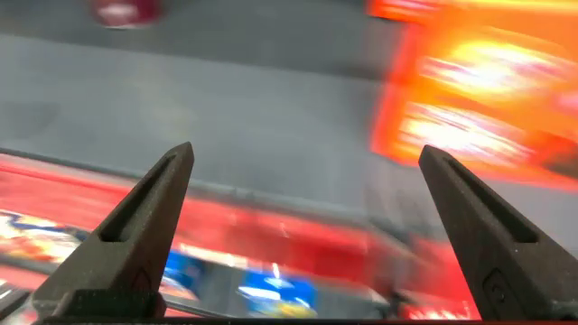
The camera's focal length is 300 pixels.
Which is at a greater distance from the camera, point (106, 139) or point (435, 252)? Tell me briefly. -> Point (106, 139), I'd say.
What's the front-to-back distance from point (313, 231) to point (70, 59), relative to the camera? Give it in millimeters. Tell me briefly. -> By about 86 mm.
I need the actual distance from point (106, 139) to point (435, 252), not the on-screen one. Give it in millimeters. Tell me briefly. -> I get 211 mm.
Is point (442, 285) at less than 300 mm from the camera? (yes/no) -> Yes
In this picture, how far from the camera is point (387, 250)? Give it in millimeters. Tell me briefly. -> It's roughly 157 mm from the lens.
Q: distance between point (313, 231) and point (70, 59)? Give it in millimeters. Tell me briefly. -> Roughly 250 mm.
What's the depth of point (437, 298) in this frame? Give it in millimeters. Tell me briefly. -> About 158 mm.
